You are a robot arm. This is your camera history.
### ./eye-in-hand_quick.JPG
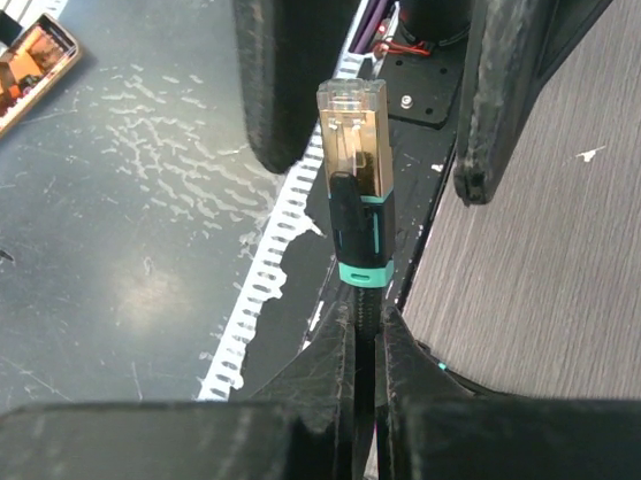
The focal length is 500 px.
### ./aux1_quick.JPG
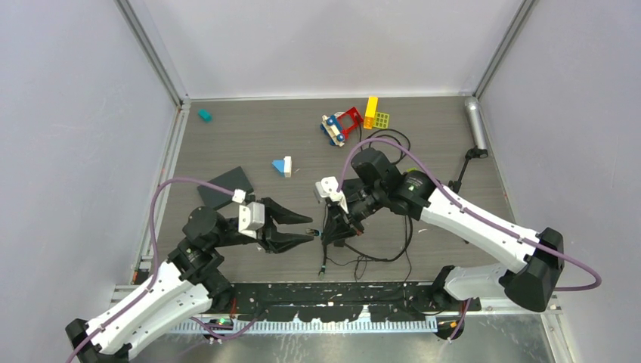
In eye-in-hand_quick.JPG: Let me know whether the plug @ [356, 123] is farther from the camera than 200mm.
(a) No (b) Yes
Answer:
a
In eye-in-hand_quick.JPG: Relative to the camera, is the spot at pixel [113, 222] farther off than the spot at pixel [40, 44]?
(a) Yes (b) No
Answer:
b
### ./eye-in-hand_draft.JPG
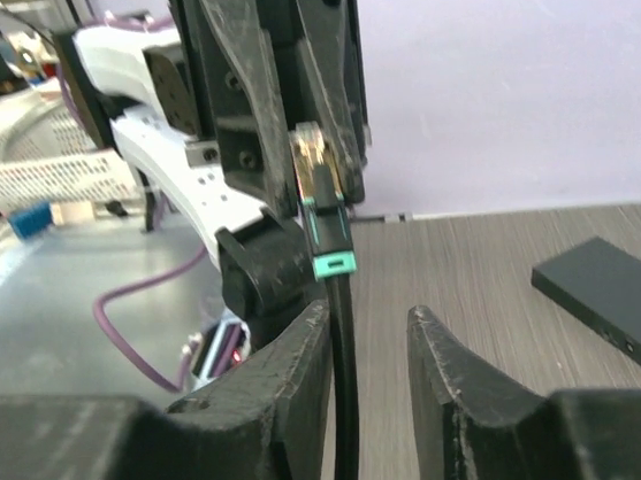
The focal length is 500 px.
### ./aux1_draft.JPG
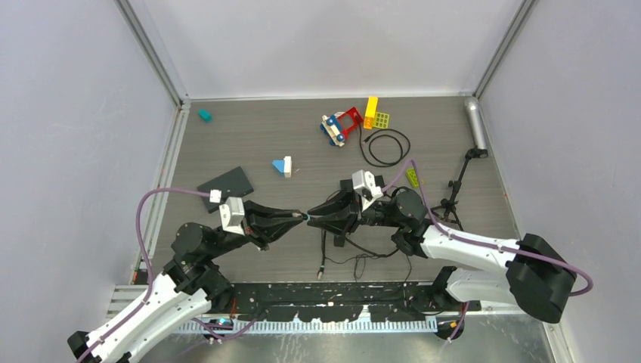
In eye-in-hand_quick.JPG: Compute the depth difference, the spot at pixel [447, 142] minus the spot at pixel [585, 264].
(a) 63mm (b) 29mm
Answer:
a
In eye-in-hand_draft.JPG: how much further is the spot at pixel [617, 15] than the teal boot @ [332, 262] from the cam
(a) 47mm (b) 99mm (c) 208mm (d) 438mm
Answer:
d
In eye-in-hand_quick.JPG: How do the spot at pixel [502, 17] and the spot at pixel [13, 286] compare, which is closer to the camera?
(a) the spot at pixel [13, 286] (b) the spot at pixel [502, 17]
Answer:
b
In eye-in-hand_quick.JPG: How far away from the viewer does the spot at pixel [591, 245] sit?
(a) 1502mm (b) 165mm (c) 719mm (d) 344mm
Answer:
d
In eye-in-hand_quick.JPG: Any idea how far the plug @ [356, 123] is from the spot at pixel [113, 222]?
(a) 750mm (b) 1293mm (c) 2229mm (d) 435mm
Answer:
d
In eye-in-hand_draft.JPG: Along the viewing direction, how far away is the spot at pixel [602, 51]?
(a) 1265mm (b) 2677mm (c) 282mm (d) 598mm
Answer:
d
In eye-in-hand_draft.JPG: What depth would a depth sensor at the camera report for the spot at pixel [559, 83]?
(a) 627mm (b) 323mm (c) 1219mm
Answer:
a
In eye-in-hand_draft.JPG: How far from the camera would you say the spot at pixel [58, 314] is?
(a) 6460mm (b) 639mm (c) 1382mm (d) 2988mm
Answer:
b
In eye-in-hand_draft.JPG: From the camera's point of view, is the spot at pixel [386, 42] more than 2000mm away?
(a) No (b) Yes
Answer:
a
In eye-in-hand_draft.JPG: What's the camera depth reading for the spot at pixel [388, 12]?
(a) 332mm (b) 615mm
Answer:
b
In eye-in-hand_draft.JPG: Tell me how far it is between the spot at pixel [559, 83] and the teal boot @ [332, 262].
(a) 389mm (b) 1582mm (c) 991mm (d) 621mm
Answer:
d
